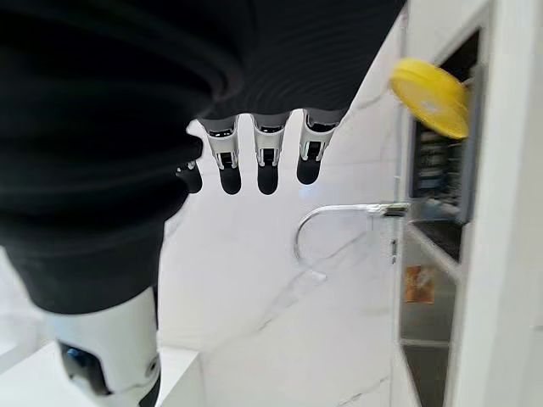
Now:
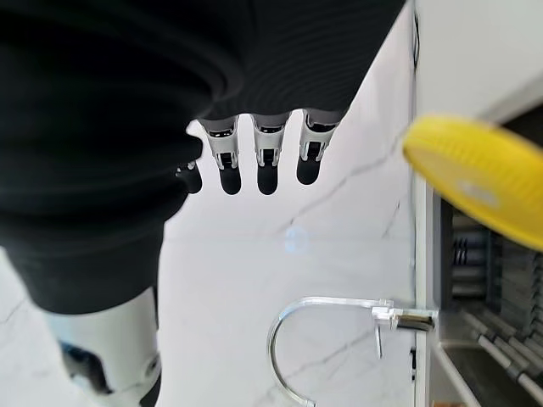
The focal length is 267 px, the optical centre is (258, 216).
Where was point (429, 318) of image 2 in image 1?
[405, 207]
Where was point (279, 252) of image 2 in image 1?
hidden
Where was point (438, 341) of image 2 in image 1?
[409, 220]
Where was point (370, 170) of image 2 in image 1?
[368, 105]
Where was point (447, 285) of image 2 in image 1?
[417, 181]
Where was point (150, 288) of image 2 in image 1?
on the gripper
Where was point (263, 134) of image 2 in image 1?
on the gripper
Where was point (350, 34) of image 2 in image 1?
on the gripper
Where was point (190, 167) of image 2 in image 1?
on the gripper
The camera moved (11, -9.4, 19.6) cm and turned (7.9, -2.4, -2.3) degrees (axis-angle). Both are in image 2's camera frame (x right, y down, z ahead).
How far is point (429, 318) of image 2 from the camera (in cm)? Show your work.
Match in image 1: (405, 207)
Lens distortion: small
Corrected for the turn = (405, 207) rotated by (-7.9, 2.4, 2.3) degrees = (420, 250)
Shift in y = 250 − 318 = -68 px
Pixels from centre = 250 − 216 = 34 px
Depth = (focal length × move down − pixels from centre × move ahead) / shift = (267 × (-9.4) − 34 × 19.6) / (-68) = (-2509.8 − 666.4) / (-68) = -3176.2 / (-68) = 46.7 cm
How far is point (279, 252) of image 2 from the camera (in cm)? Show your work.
Match in image 1: hidden, so can't triangulate
Depth ≈ 68.5 cm
